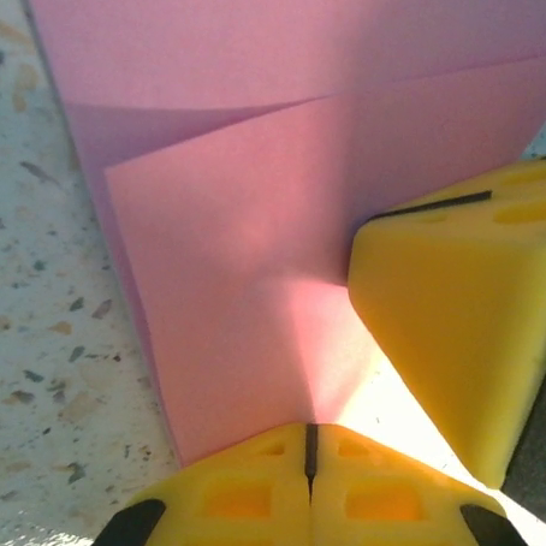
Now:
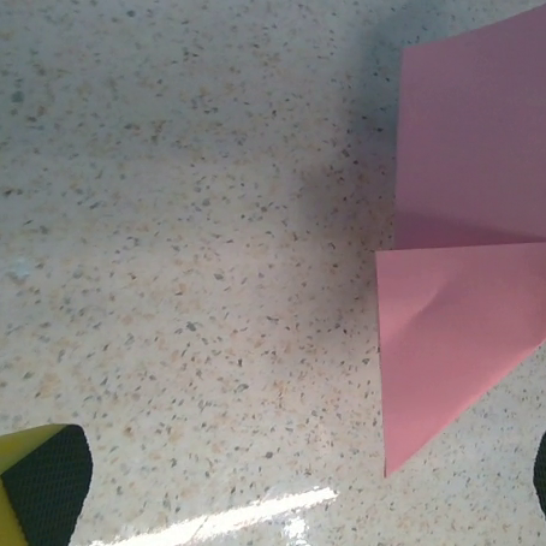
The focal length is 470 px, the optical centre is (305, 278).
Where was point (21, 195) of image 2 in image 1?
out of view
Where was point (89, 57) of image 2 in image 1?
out of view
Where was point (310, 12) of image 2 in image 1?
out of view
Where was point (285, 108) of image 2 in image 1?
out of view
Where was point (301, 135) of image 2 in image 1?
out of view
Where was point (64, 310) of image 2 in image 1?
out of view
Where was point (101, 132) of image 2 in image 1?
out of view
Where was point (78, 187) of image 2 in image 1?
out of view
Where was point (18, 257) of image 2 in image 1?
out of view
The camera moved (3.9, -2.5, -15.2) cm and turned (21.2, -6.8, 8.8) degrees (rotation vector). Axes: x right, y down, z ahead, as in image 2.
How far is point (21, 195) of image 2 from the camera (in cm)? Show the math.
Same point in image 1: out of view, so can't triangulate
Depth ≈ 18.7 cm
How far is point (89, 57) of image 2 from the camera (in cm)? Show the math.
Same point in image 1: out of view, so can't triangulate
Depth ≈ 20.0 cm
